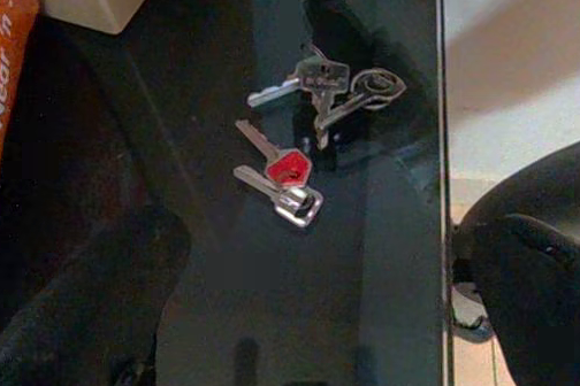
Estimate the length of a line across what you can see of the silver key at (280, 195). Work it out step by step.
True size ≈ 4.6 cm
Endpoints: (234, 172), (317, 213)
Size in pixels = √((317 − 234)² + (213 − 172)²) = 93 px
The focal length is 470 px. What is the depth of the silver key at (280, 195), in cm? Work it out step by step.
Distance = focal length × true size / size in pixels = 470 × 4.6 / 93 = 23.2 cm
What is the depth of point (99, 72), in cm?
26.0
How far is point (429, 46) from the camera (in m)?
0.27
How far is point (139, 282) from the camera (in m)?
0.08
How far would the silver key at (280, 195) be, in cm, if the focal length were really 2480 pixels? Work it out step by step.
Distance = focal length × true size / size in pixels = 2480 × 4.6 / 93 = 122.7 cm
